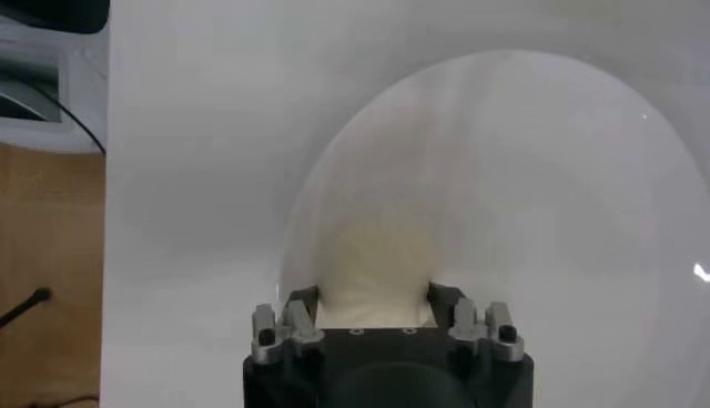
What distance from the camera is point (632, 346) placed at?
279mm

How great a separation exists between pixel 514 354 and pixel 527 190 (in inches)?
5.82

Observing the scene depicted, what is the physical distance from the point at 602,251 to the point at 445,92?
0.559ft

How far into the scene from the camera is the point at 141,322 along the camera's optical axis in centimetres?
24.3

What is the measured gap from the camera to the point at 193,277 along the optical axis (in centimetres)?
24.5

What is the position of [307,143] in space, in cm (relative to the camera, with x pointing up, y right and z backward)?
(4.4, -3.4, -24.8)

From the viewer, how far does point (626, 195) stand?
10.41 inches

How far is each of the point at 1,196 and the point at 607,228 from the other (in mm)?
1214

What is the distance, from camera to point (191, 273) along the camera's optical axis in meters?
0.245

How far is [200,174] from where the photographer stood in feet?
0.791

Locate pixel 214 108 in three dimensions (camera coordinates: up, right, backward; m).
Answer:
(0.065, -0.094, -0.239)

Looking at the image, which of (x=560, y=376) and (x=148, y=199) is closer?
(x=148, y=199)

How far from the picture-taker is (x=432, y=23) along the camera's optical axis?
251 mm

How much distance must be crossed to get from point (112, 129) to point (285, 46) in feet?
0.405

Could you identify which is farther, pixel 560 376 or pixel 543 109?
pixel 560 376

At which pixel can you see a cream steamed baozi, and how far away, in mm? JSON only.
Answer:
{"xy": [372, 272], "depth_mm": 257}

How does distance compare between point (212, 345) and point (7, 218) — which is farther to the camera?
point (7, 218)

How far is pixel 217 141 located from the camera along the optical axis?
0.790 ft
